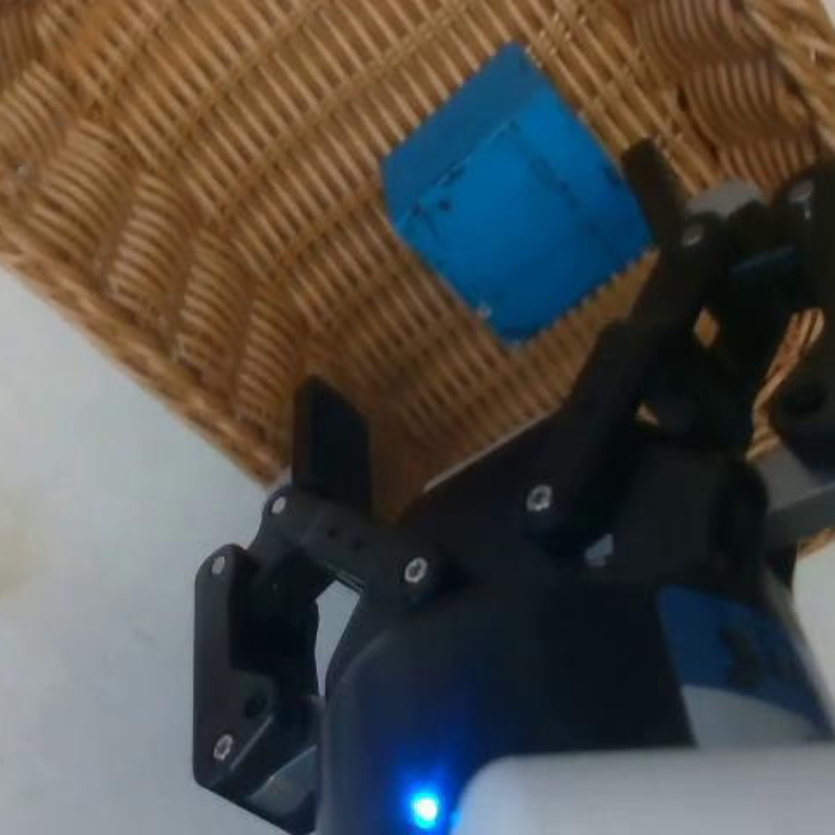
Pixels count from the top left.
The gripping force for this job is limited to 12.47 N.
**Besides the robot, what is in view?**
Blue block, woven basket, pale surface

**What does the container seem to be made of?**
Woven wicker

**The blue cube seen at column 515, row 192 width?**
2.0 inches

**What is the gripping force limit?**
The gripping force limit is 12.47 N.

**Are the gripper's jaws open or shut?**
Open

